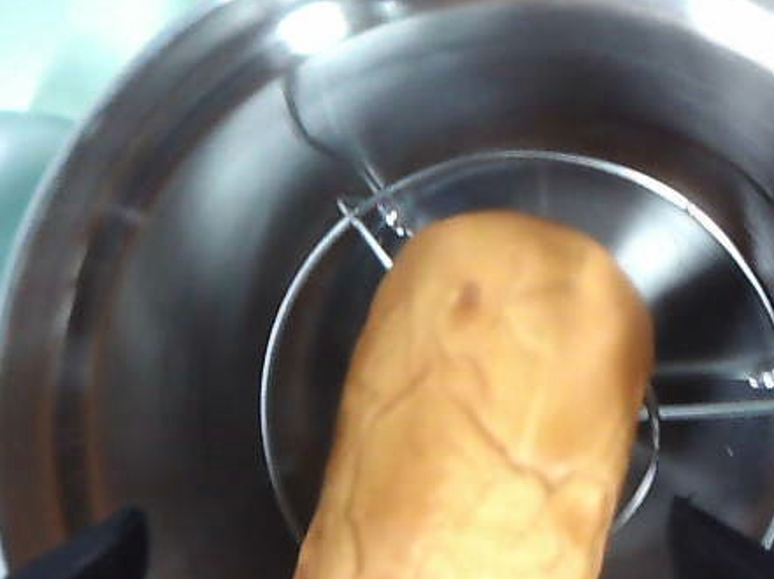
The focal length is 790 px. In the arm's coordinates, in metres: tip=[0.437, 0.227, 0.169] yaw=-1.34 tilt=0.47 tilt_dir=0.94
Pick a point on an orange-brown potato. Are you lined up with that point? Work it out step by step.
Orange-brown potato: pixel (467, 478)
Spot straight below the gripper: (413, 531)
Offset right in the image ≈ 0.011 m
Offset up in the image ≈ 0.011 m
Image right, in the arm's axes = (cos(yaw), sin(yaw)) = (cos(-1.34), sin(-1.34)) = (0.229, -0.973)
Image up, in the arm's axes = (-sin(yaw), cos(yaw)) = (0.973, 0.229)
Move = offset right * image right + offset up * image up = 0.011 * (0.229, -0.973) + 0.011 * (0.973, 0.229) = (0.013, -0.008) m
Goal = tip + move = (0.437, 0.227) + (0.013, -0.008) = (0.450, 0.219) m
Length of the move = sqrt(0.013^2 + (-0.008)^2) = 0.015 m
Lined up (within 0.02 m)? 0.015 < 0.02, so yes
